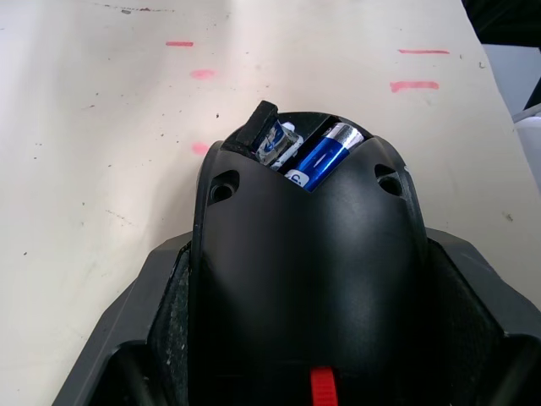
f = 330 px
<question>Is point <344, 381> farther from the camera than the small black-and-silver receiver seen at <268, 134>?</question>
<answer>Nope</answer>
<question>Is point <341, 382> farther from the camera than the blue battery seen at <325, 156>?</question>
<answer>Nope</answer>
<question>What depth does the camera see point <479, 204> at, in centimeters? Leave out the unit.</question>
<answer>11.0</answer>
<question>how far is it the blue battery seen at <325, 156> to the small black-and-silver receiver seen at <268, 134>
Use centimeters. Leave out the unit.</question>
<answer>1.8</answer>
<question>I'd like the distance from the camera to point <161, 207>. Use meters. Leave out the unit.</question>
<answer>0.106</answer>
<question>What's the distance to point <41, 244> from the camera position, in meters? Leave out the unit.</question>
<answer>0.099</answer>
